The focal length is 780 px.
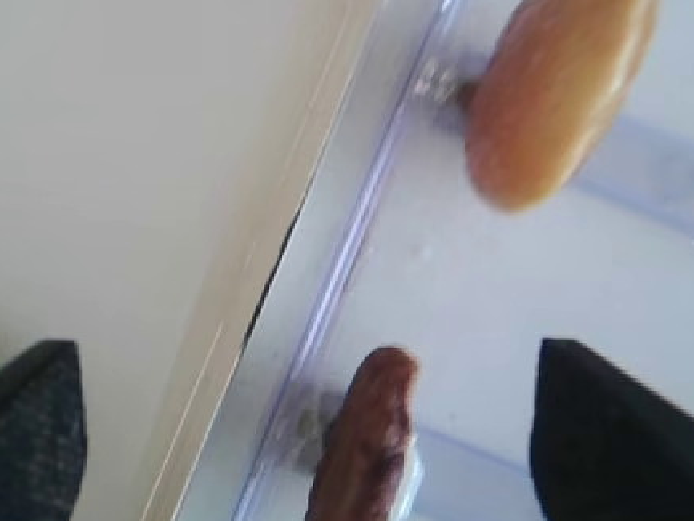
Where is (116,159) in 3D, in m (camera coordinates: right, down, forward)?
(-0.097, -0.042, 0.323)

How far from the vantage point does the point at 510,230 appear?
33.6cm

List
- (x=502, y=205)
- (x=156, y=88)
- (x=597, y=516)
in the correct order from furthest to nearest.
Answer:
(x=156, y=88) > (x=502, y=205) > (x=597, y=516)

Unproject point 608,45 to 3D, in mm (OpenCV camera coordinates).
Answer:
(79, -65, 240)

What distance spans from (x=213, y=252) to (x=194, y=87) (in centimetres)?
7.0

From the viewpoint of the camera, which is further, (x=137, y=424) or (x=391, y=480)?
(x=137, y=424)

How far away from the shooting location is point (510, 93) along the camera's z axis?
26.2 cm

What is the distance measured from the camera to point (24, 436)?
98 mm

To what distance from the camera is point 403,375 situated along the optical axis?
0.878 ft

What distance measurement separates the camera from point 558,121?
24.6cm

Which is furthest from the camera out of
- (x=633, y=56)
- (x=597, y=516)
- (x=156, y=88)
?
(x=156, y=88)

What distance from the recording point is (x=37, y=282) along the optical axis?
1.062 ft

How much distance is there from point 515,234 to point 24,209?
20.7 cm

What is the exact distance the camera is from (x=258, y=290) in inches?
13.01

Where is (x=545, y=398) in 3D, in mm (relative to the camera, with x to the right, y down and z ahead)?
(29, 20, 117)

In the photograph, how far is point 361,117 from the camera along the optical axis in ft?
1.082

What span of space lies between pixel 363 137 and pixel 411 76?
3.2 centimetres

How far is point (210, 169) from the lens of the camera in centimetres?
32.6

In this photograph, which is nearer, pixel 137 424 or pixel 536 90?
pixel 536 90

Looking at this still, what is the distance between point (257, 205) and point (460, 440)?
0.132m

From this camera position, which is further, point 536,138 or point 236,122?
point 236,122

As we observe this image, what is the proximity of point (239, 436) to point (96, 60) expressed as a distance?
170mm
